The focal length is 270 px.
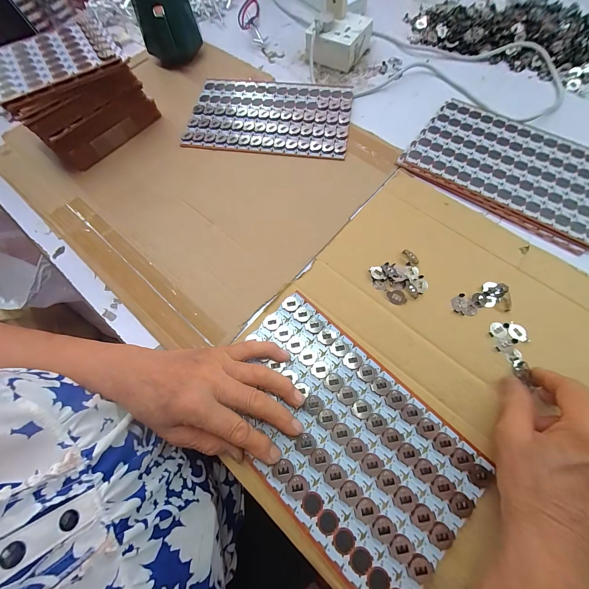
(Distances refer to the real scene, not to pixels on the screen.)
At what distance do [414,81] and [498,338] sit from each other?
43.8 cm

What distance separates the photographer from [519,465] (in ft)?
0.648

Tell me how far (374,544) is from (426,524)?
4.7cm

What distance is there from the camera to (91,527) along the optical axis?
18.1cm

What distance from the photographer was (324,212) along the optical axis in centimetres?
41.1

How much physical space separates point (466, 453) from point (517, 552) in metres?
0.072

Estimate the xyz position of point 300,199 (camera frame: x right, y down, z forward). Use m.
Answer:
(0.010, -0.148, 0.416)

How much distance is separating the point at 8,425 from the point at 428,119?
1.924ft

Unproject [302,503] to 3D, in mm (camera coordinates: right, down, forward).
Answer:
(7, 185, 237)

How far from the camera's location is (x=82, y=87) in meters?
0.334

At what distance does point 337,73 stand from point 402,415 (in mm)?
547

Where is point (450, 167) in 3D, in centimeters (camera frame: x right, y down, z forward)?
(21.7, -17.7, 37.2)

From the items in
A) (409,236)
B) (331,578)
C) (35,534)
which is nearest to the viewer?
(35,534)

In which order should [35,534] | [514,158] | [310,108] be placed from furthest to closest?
1. [310,108]
2. [514,158]
3. [35,534]

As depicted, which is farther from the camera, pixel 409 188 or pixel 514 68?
pixel 514 68

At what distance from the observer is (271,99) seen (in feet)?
1.438

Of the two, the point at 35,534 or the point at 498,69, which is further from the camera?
the point at 498,69

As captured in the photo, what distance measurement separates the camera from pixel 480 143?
1.263ft

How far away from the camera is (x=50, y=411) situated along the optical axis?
202mm

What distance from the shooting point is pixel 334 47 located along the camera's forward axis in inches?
17.75

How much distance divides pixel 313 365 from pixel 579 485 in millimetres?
204

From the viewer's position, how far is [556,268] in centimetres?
31.6

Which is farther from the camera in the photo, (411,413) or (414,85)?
(414,85)
